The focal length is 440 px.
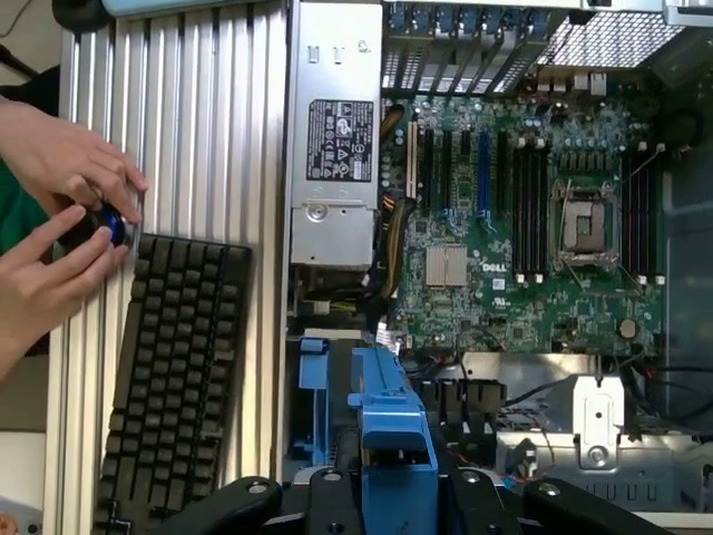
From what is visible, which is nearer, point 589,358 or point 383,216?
point 383,216

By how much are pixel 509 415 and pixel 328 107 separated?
33.5 centimetres

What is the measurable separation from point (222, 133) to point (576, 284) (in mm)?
436

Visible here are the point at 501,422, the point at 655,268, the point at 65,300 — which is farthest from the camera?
the point at 655,268

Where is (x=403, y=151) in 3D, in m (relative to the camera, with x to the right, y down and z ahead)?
(0.053, -0.134, 0.481)

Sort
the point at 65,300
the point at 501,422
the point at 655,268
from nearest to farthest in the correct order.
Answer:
the point at 501,422 → the point at 65,300 → the point at 655,268

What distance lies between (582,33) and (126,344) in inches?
21.02

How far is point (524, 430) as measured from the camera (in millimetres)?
407

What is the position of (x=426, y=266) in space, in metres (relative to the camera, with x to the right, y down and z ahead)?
(0.076, -0.006, 0.477)

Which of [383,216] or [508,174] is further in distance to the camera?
[508,174]

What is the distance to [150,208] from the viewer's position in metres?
0.50

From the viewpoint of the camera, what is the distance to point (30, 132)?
450mm

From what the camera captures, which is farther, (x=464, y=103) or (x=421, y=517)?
(x=464, y=103)

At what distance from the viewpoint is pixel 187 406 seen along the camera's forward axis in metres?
0.46

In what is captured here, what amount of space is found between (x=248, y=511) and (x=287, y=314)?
26.6 cm

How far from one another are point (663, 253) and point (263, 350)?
1.509ft

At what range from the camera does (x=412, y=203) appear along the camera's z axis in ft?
1.36

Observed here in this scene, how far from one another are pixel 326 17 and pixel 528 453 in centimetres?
41.0

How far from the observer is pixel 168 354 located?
460 mm

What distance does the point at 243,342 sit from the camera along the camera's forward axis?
0.48 metres

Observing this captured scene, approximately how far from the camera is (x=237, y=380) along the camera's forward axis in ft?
1.58

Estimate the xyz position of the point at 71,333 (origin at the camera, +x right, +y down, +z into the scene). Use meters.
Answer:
(-0.321, 0.069, 0.492)

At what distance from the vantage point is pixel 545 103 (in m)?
0.49
